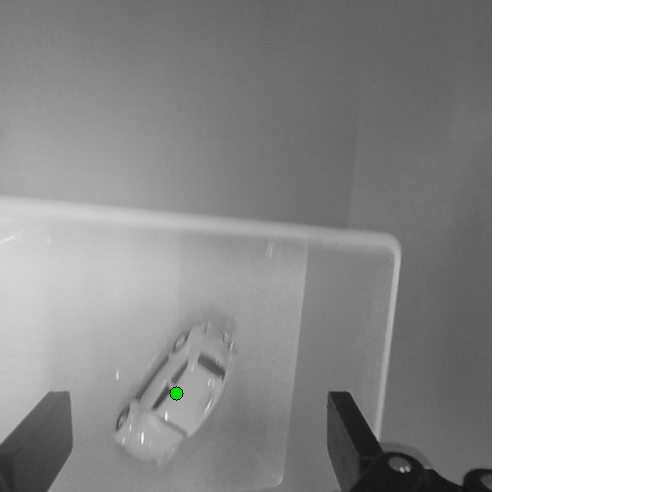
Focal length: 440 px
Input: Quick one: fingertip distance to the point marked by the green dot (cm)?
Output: roughly 13.9 centimetres
